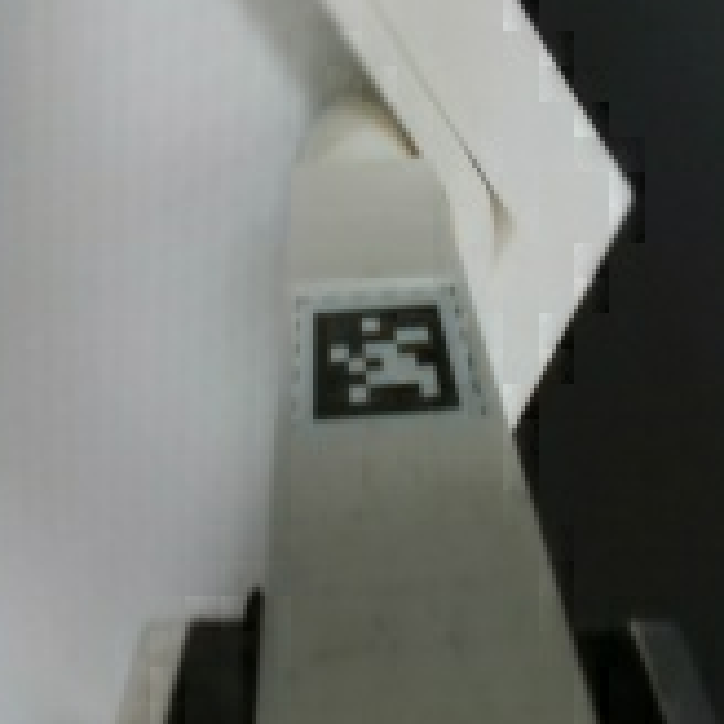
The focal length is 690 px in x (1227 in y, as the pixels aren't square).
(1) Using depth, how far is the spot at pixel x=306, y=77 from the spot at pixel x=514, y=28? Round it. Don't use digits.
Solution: five centimetres
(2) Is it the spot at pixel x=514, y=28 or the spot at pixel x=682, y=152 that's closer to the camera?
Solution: the spot at pixel x=514, y=28
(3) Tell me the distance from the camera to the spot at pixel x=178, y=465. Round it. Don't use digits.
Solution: twenty centimetres
